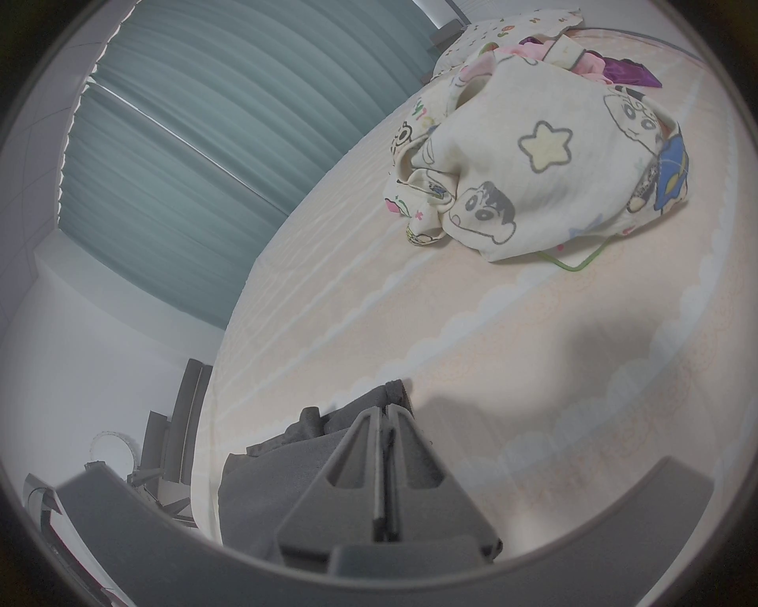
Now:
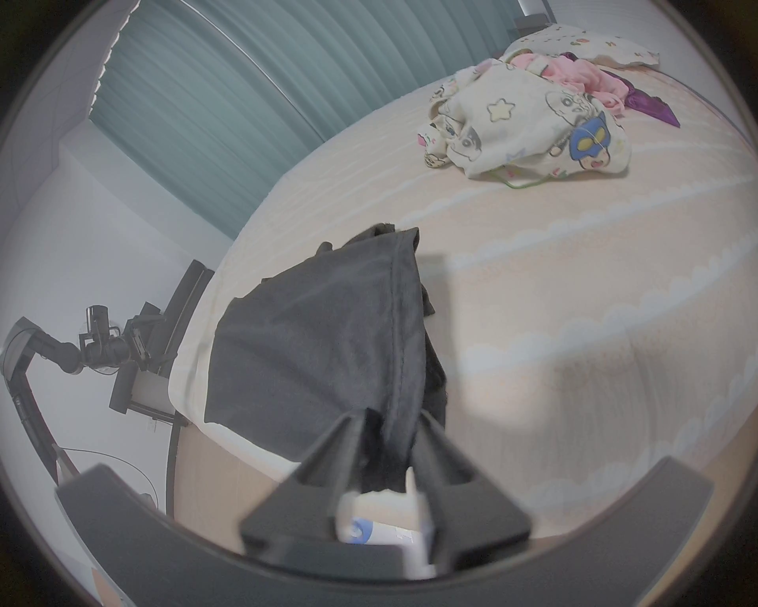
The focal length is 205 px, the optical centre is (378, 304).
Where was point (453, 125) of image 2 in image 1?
[441, 182]
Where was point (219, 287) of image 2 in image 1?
[214, 409]
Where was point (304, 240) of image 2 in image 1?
[284, 370]
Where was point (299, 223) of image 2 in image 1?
[276, 339]
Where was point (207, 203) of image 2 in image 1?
[191, 300]
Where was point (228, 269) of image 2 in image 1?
[219, 385]
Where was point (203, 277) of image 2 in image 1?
[203, 373]
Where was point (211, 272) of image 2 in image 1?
[210, 368]
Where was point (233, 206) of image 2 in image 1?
[217, 297]
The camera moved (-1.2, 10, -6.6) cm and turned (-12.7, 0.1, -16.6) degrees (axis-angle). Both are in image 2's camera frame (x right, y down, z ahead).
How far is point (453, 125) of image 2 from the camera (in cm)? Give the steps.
Match in image 1: (441, 182)
Lens distortion: too large to triangulate
Depth ~ 16.9 cm
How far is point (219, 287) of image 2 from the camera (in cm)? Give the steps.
Match in image 1: (214, 409)
Lens distortion: too large to triangulate
Depth ~ 55.0 cm
